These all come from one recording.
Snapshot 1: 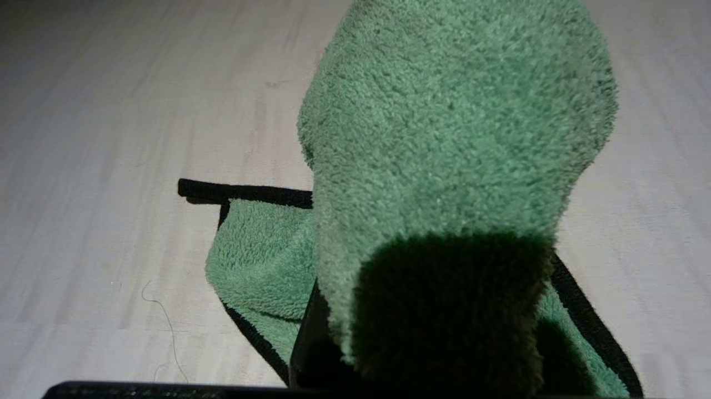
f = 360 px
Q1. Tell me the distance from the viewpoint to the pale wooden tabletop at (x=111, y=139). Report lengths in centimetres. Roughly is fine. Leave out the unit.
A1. 20

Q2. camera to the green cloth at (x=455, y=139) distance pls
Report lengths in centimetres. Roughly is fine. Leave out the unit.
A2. 7

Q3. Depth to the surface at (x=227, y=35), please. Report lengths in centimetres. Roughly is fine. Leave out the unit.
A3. 23

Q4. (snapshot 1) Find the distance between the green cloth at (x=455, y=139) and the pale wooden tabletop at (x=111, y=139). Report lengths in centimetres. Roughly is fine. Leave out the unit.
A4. 21

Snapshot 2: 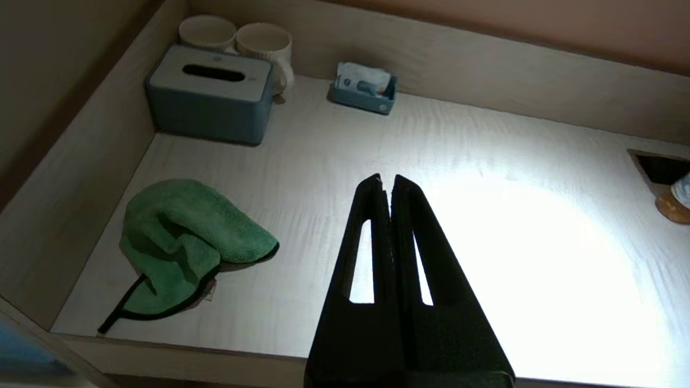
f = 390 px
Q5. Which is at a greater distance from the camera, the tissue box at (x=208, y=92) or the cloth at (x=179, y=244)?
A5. tissue box

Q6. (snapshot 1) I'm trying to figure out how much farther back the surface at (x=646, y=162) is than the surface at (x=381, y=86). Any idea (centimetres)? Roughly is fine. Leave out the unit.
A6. 6

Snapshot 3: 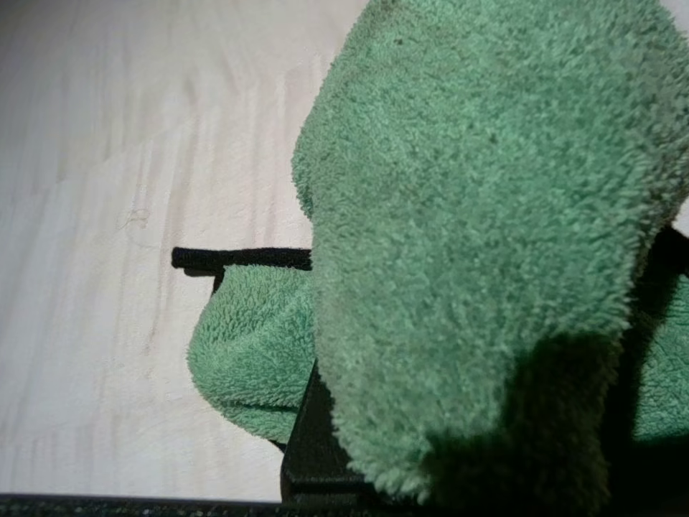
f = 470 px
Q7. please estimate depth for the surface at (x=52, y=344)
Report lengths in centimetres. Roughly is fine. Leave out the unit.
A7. 20

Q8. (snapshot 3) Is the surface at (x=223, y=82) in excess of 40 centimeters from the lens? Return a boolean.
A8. false

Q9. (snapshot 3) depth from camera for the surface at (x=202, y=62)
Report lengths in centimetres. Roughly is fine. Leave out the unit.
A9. 23

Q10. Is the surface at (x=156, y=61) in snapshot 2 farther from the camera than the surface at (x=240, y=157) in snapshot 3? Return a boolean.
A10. true

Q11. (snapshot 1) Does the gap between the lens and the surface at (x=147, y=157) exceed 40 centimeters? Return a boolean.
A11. false

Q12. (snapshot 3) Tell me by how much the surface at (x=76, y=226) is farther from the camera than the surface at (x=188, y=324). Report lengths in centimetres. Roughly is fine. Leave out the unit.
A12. 5

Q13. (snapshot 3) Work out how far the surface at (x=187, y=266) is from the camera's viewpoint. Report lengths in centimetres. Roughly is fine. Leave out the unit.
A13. 18

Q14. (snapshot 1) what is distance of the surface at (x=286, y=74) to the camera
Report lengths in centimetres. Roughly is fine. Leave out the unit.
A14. 20

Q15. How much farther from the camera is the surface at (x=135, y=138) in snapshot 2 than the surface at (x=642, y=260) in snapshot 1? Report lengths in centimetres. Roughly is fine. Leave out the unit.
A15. 41

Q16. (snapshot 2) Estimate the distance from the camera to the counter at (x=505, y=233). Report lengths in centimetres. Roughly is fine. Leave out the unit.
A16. 59

